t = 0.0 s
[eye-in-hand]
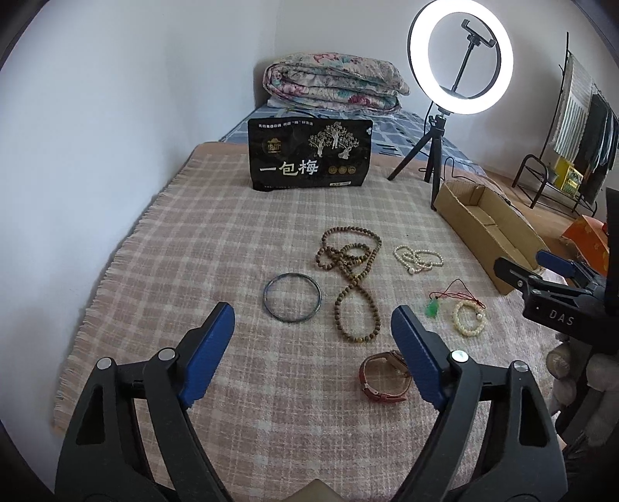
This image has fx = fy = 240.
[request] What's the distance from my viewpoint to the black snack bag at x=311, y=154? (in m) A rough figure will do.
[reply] approx. 0.43 meters
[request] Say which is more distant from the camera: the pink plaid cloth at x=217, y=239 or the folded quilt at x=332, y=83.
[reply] the folded quilt
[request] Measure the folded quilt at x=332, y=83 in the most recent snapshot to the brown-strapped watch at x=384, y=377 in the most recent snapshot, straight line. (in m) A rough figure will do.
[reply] approx. 1.21 meters
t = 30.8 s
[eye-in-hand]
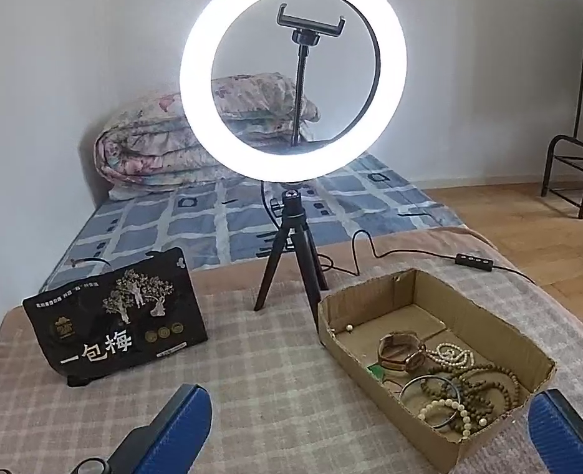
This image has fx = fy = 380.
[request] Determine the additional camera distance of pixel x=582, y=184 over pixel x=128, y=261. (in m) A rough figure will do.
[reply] approx. 1.09 meters
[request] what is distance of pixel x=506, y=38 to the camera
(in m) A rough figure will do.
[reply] approx. 1.61 meters
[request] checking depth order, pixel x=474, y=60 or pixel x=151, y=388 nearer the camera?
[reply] pixel x=151, y=388
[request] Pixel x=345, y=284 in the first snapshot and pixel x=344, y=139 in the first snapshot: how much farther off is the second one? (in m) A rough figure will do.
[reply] approx. 0.12 meters
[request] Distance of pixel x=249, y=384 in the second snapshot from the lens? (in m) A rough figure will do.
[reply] approx. 0.44 meters
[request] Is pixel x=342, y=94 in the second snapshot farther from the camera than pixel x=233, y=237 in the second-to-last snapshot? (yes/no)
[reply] yes
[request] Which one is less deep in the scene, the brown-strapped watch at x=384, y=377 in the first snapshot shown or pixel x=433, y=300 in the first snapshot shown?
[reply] the brown-strapped watch at x=384, y=377 in the first snapshot shown
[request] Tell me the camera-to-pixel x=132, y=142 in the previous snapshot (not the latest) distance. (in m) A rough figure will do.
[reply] approx. 0.31 meters
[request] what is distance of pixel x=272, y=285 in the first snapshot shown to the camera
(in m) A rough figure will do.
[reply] approx. 0.30 meters
